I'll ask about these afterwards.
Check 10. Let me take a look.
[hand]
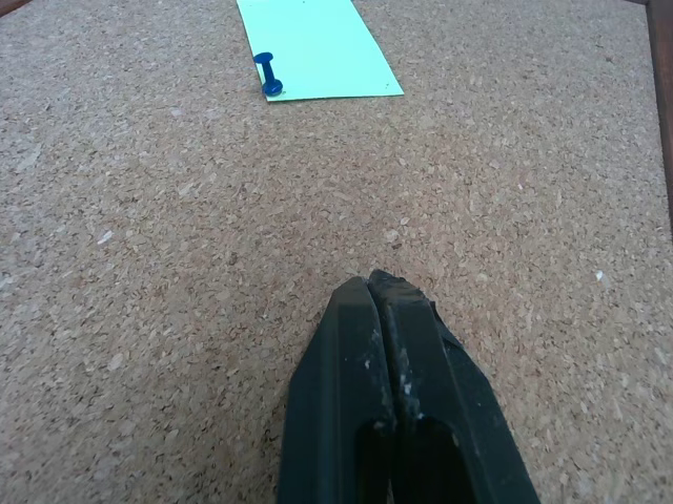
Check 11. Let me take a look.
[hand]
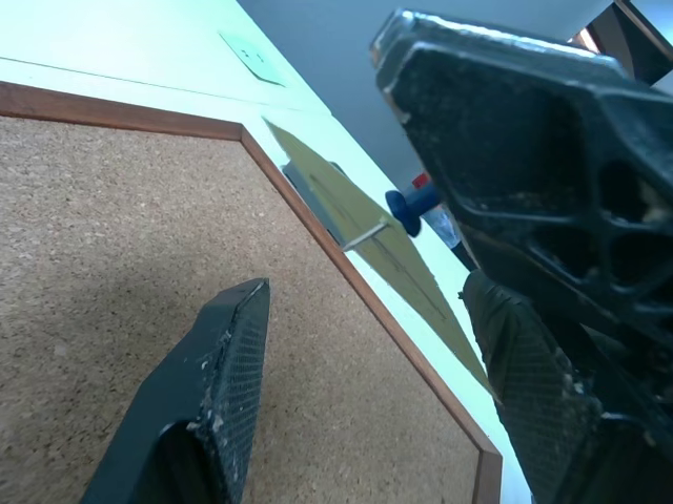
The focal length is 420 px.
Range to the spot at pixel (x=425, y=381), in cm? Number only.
27.3
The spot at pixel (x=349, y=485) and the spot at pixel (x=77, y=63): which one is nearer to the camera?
spot at pixel (x=349, y=485)
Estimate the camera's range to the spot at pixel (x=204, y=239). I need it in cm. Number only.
20.0
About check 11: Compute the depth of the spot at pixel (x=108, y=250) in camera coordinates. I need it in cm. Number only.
15.4
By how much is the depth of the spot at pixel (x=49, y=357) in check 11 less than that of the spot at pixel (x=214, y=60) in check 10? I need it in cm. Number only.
4.5
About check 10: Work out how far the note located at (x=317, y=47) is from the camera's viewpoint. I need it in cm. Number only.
17.1
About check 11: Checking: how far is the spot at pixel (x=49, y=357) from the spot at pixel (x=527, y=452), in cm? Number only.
12.3
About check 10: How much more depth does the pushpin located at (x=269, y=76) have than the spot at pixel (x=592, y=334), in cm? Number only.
3.9
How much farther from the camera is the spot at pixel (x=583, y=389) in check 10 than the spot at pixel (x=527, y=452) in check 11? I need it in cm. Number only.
2.4
